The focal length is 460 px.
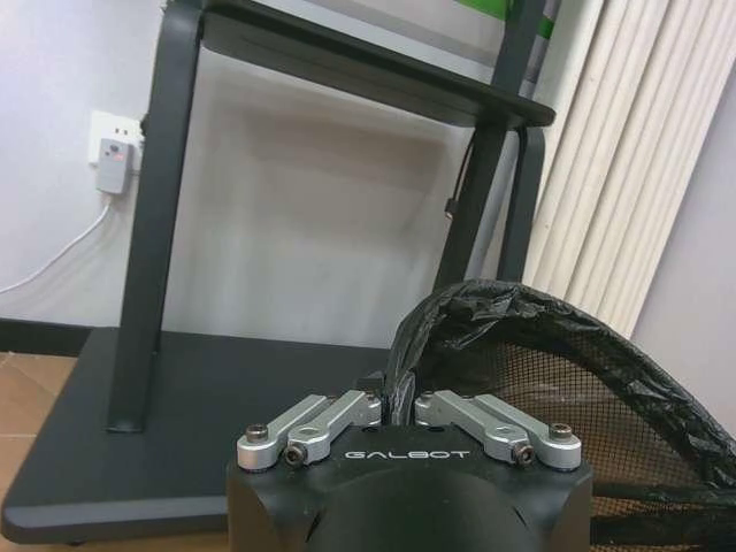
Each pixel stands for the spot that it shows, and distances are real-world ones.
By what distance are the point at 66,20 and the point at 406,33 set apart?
0.55 meters

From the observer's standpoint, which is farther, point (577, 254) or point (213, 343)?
point (577, 254)

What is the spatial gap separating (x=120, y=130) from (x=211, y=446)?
0.53 meters

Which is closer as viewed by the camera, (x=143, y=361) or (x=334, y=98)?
(x=143, y=361)

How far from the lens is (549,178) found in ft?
2.75

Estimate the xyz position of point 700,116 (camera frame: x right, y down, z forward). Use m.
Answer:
(0.650, -0.328, 0.881)

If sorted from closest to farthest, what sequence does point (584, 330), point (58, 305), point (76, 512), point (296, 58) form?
point (584, 330) < point (76, 512) < point (296, 58) < point (58, 305)

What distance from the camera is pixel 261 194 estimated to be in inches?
32.72

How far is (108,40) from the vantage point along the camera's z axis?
0.69m

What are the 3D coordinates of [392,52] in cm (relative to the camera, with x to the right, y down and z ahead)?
(2.7, -27.3, 53.2)

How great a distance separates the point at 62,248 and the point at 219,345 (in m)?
0.31

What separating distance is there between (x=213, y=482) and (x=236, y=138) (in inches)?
21.99

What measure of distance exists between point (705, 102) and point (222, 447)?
1052 mm

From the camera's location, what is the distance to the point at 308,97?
0.80 meters

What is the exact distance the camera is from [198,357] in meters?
0.75

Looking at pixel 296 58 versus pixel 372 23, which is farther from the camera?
pixel 372 23

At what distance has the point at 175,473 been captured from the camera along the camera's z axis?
0.50 metres

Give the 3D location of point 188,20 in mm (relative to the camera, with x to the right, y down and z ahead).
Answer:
(-208, -301, 513)

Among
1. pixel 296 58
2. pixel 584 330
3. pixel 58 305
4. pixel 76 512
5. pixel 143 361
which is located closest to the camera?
pixel 584 330

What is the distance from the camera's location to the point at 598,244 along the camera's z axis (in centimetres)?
90.5

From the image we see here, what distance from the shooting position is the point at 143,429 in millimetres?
548

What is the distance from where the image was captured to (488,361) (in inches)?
11.68

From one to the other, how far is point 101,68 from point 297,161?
0.33m
